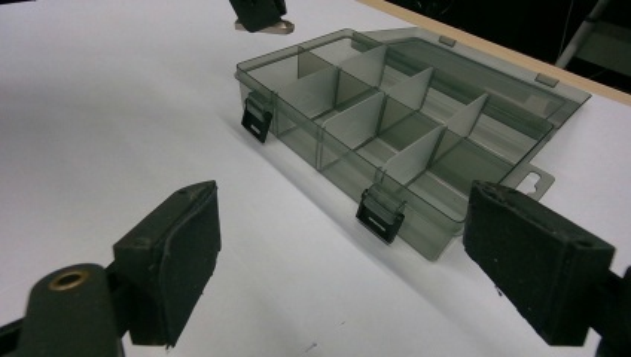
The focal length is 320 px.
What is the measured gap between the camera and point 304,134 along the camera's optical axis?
219mm

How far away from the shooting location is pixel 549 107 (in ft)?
0.988

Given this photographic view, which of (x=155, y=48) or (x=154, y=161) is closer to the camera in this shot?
(x=154, y=161)

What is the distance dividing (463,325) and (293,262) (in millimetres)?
93

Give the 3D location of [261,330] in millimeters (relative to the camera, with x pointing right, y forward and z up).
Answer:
(-26, 154, -73)

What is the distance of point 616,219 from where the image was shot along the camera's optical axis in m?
0.218

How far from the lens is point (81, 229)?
185 millimetres

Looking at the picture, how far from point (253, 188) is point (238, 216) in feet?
0.079

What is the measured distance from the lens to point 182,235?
0.069 meters

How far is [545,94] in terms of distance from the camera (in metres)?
0.317

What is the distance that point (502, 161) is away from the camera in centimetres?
19.1

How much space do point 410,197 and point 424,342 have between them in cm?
7.1

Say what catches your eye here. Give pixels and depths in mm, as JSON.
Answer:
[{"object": "box", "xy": [395, 125], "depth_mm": 241}]

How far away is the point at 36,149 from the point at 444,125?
28.2 cm

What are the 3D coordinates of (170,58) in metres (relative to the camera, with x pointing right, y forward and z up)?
(-0.148, 0.329, 0.122)

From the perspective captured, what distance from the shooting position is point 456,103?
0.880 ft

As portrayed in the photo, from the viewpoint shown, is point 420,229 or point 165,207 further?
point 420,229

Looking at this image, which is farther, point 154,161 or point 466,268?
point 154,161
